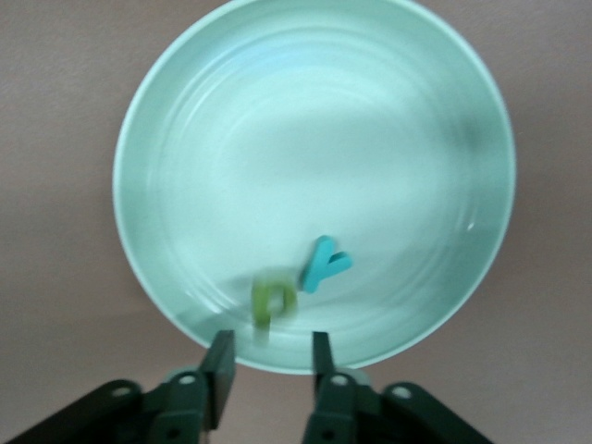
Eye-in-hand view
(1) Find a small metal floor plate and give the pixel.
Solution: I can't answer that: there isn't a small metal floor plate in the photo.
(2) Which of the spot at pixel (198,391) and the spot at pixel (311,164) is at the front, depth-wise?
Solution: I'd say the spot at pixel (198,391).
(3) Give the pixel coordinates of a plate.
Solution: (231,140)
